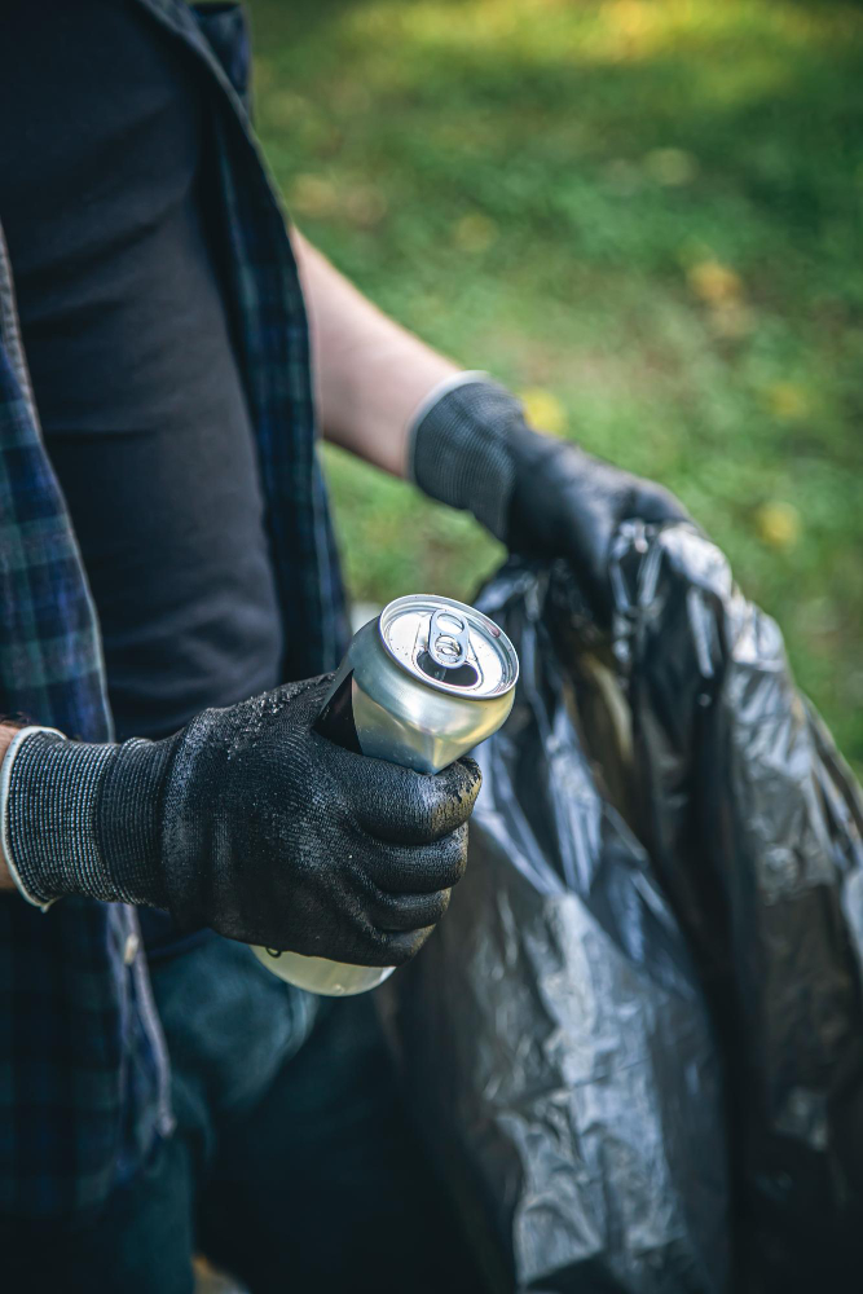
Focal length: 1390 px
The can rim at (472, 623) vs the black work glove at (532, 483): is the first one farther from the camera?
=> no
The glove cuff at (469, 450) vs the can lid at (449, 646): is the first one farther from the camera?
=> yes
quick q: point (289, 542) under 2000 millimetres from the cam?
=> yes
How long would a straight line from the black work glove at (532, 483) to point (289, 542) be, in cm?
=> That's roughly 12.2 centimetres.
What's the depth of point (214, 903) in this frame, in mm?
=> That's 483 millimetres.
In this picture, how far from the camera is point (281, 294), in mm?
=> The camera is 645 millimetres from point (281, 294).
